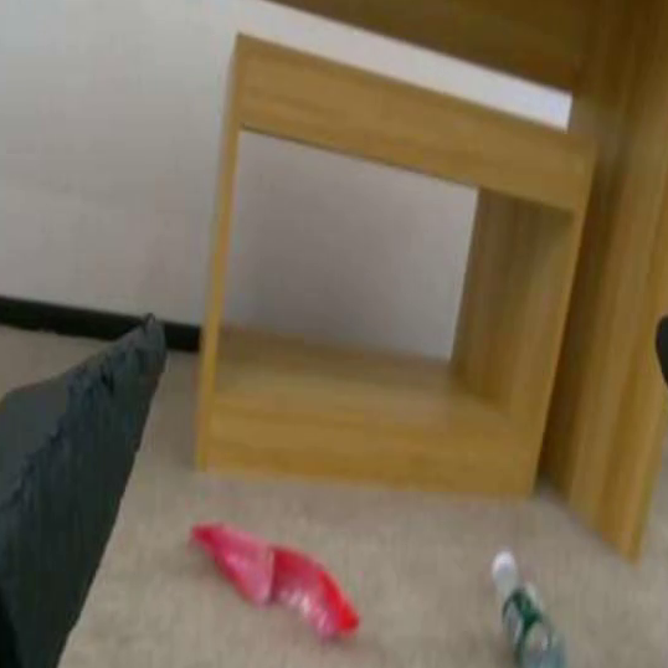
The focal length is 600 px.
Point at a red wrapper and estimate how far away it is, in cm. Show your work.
Pixel: (275, 576)
Opposite edges: (193, 536), (358, 617)
Size in the image = √((358 - 193)² + (617 - 536)²) = 184 px
Real size ≈ 21.5 cm
Depth = focal length · real size / size in the image = 600 · 21.5 / 184 = 70.1 cm
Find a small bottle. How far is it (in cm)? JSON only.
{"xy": [528, 628], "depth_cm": 65.9}
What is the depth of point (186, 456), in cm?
94.2
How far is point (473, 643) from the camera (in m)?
0.708
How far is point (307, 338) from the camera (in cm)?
128.9
